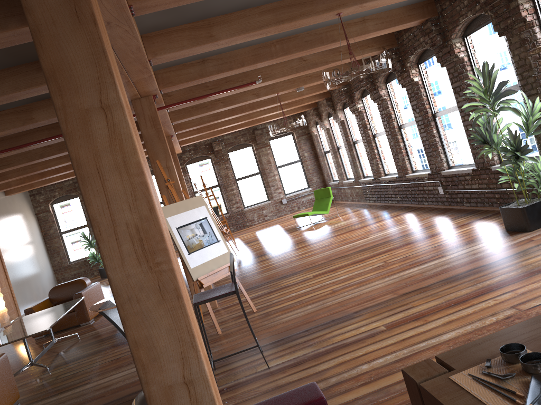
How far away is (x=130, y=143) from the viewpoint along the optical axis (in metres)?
2.10

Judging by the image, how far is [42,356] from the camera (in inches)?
250

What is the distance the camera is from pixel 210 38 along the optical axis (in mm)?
5111

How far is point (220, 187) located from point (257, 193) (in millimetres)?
1264

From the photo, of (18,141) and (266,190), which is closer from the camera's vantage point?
(18,141)

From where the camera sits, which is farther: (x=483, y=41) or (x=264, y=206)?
(x=264, y=206)

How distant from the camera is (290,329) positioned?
473 centimetres

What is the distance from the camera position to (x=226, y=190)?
15771mm

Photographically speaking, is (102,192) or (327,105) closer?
(102,192)

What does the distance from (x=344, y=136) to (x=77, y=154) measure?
11331 mm

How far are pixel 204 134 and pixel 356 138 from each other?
175 inches

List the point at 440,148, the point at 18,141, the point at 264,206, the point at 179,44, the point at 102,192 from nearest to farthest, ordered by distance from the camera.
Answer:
the point at 102,192
the point at 179,44
the point at 18,141
the point at 440,148
the point at 264,206

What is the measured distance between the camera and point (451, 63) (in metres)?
7.23

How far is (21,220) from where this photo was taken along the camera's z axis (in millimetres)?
13514

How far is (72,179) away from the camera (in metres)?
15.0

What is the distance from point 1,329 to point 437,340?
10184mm

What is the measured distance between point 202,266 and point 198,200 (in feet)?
2.91

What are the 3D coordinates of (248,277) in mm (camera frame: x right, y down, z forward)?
(-378, 1633, 7886)

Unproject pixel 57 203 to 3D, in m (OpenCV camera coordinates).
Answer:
(-6.86, 0.74, 15.11)

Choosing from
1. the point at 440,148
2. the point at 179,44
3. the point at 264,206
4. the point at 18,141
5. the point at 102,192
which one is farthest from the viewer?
the point at 264,206

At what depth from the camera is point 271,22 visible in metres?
5.22

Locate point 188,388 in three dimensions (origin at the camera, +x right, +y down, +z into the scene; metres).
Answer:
(-0.37, 0.93, 2.10)

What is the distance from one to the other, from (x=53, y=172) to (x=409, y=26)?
9.09 m
